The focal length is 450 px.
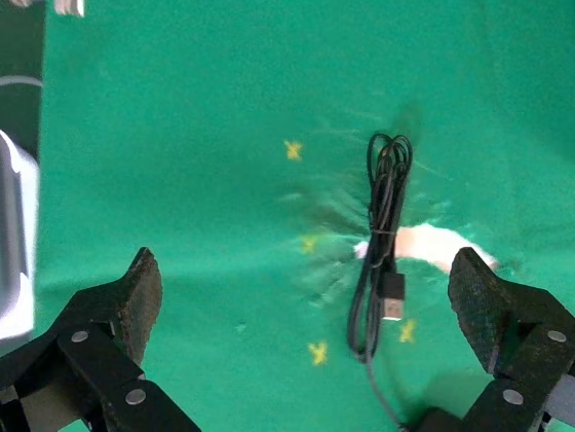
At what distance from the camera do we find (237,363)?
0.974ft

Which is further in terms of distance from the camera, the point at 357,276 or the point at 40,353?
the point at 357,276

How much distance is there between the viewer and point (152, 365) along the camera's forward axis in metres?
0.290

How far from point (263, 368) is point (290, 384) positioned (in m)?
0.021

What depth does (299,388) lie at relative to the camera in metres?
0.299

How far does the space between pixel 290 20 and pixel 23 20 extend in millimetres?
231

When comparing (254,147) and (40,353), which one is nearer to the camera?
(40,353)

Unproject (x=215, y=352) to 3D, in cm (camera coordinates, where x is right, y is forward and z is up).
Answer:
(-4.9, 29.7, -9.2)

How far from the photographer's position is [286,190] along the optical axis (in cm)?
32.2

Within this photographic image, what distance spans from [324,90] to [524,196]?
0.170 meters

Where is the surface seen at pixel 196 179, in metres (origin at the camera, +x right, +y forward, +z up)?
(-0.064, 0.316, 0.025)

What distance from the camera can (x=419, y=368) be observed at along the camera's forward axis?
0.310 metres

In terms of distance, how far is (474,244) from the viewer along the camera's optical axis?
1.083 ft

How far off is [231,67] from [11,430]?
0.958 feet

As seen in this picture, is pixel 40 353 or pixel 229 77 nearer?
pixel 40 353

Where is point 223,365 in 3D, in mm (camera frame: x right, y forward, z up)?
(-43, 296, -100)

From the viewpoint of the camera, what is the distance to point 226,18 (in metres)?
0.340

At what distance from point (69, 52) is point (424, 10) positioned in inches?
10.67

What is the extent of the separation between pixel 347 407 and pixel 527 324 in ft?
0.725

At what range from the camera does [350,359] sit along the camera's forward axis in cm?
30.6

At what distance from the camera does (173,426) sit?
7.3 cm
